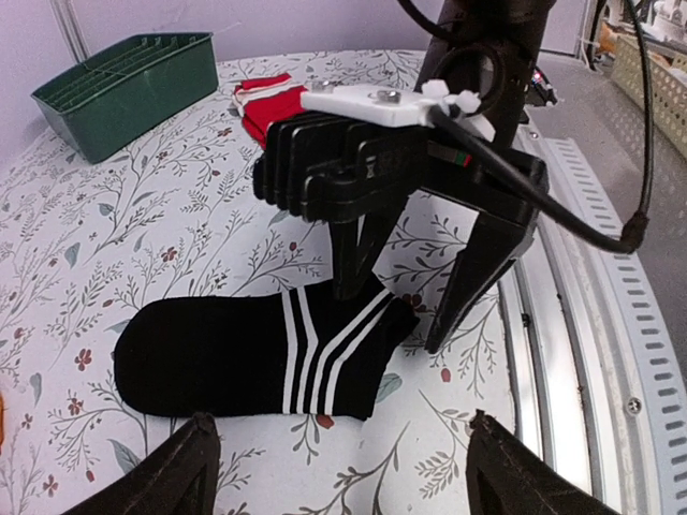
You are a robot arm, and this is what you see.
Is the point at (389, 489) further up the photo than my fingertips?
no
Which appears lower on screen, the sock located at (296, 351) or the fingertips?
the fingertips
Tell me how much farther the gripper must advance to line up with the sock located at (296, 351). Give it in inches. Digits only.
3.7
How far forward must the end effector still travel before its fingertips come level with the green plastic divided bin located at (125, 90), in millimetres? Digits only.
340
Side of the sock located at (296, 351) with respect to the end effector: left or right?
left
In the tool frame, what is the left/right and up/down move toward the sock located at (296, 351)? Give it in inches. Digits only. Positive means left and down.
(1.0, 1.9)
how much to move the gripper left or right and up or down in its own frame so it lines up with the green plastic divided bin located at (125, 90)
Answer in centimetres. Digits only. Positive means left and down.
(25.8, -10.9)
